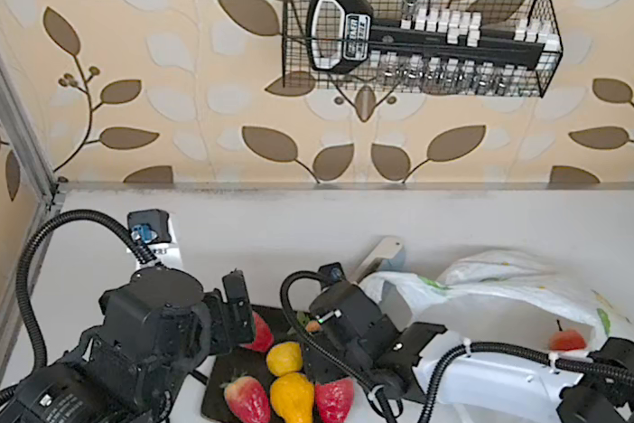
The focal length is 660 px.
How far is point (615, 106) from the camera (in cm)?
113.0
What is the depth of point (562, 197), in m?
1.23
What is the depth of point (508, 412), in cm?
60.2
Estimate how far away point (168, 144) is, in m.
1.19
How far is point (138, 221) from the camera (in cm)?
57.5
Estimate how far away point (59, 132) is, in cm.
118.3
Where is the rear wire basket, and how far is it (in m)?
(345, 28), 0.850 m
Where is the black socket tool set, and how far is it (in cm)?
(452, 48), 83.6 cm
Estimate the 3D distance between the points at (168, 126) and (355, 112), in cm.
32.9
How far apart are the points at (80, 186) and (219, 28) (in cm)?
44.3
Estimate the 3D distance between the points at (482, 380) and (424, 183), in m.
0.70
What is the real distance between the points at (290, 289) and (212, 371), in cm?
27.5
